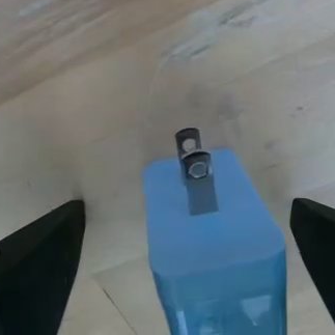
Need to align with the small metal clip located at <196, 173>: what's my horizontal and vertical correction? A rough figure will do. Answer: Right by 0 cm and up by 2 cm.
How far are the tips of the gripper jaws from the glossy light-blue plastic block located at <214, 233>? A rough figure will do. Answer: ~3 cm.
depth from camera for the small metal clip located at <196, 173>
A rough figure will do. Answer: ~9 cm.
